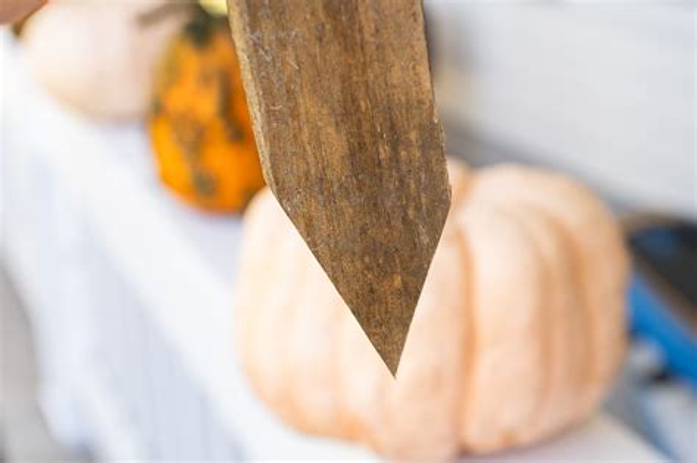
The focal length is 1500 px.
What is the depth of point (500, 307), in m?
1.02
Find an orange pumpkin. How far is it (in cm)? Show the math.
Position in the image: (205, 119)
Edge pixels: (197, 9), (216, 210)
Size in the image = sqrt((216 - 197)^2 + (210 - 9)^2) = 202 px
Actual size ≈ 19.0 cm
Depth = focal length * actual size / size in the image = 1500 * 19.0 / 202 = 141.1 cm
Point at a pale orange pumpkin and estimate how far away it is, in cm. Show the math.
Position in the image: (465, 327)
Edge pixels: (241, 362), (624, 288)
Size in the image = sqrt((624 - 241)^2 + (362 - 288)^2) = 390 px
Actual size ≈ 27.0 cm
Depth = focal length * actual size / size in the image = 1500 * 27.0 / 390 = 103.8 cm
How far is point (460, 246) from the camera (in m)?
1.04
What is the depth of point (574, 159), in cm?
169.2
